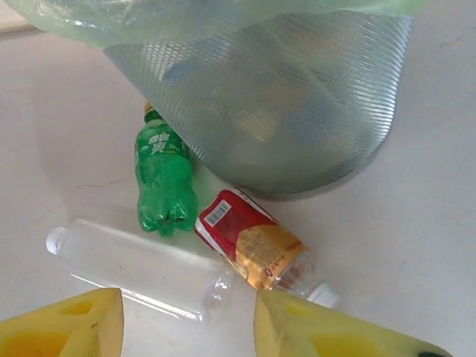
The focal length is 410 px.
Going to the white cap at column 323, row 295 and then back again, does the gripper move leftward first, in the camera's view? no
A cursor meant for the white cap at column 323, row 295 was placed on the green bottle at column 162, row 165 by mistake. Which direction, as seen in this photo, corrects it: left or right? right
